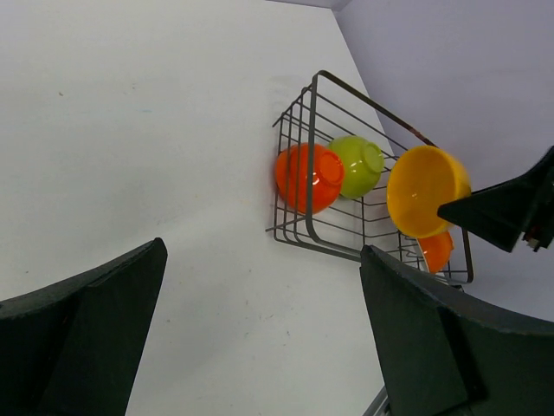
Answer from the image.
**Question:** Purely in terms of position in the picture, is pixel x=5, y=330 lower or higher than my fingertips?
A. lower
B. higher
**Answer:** A

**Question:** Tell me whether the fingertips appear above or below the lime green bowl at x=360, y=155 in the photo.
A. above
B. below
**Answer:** B

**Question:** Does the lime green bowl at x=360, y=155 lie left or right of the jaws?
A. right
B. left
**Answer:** A

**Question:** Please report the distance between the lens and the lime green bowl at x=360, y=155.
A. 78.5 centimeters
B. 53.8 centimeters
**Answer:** B

